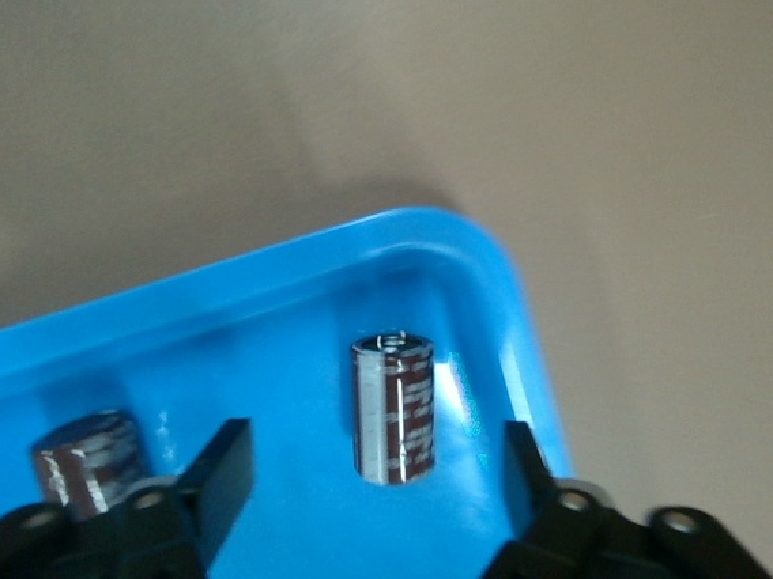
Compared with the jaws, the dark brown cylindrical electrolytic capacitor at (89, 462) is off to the left.
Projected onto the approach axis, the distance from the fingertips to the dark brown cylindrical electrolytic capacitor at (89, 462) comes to 0.006 metres.
